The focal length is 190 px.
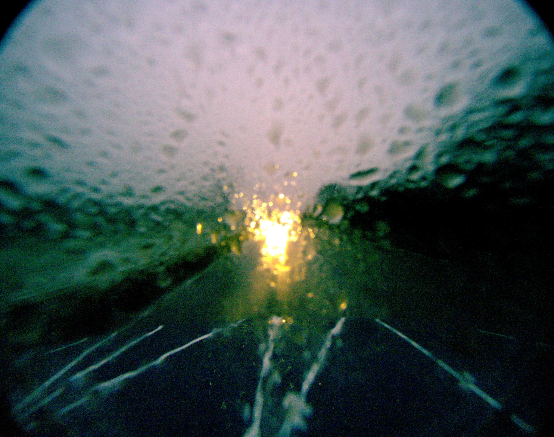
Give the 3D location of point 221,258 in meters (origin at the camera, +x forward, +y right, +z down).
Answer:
(8.66, -2.52, 1.69)

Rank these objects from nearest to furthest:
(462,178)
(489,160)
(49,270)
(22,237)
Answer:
(462,178)
(489,160)
(49,270)
(22,237)

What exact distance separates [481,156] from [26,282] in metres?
32.0

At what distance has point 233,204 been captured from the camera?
2118 cm

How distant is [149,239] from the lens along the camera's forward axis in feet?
147

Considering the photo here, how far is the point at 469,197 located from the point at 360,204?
1306 centimetres

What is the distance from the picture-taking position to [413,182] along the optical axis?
1492cm

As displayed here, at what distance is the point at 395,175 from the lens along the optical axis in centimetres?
2055

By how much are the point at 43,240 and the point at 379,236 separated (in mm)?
84623

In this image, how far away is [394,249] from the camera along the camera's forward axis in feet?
32.0

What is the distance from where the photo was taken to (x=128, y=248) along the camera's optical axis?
3236 cm

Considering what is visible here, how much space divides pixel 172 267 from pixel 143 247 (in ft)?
104

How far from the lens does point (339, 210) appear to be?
34.2 meters

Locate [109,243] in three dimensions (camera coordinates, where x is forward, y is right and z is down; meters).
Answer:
(37.70, -32.63, 4.54)

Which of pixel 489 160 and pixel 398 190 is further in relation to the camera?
pixel 398 190

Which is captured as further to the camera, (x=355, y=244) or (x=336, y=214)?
(x=336, y=214)

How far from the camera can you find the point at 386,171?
22.6 meters

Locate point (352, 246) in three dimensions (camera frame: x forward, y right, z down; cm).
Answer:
(1079, 410, 146)

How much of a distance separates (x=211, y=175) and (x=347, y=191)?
22327mm

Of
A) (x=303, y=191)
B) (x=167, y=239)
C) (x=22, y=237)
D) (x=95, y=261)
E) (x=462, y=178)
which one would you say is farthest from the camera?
(x=22, y=237)

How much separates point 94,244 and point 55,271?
25108 millimetres

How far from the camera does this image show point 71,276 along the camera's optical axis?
1591 cm

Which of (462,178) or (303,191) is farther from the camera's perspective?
(462,178)
